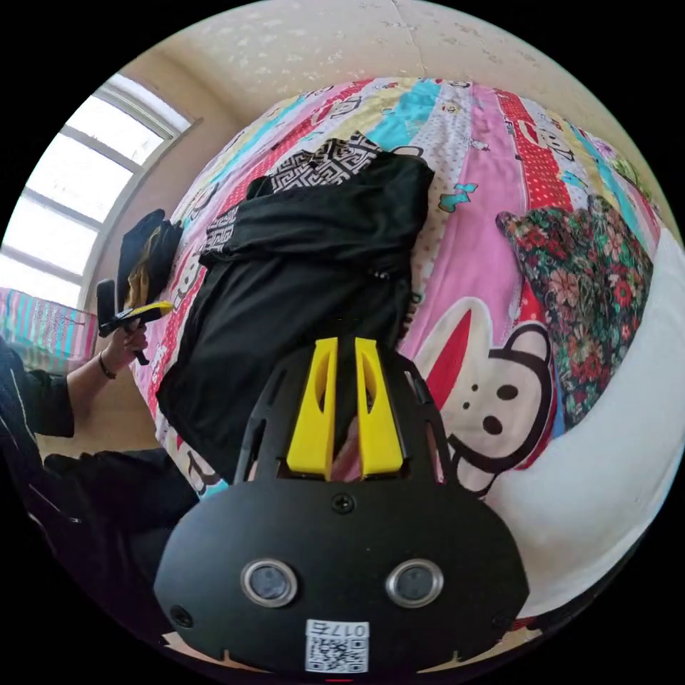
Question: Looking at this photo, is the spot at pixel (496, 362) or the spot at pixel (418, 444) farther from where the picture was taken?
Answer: the spot at pixel (496, 362)

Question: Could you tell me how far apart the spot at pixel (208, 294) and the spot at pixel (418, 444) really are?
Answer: 408 millimeters

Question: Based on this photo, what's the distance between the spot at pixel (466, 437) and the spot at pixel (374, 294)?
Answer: 189 millimeters

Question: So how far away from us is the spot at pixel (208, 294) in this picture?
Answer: 321 millimeters

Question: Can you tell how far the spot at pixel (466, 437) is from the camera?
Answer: 171 millimeters

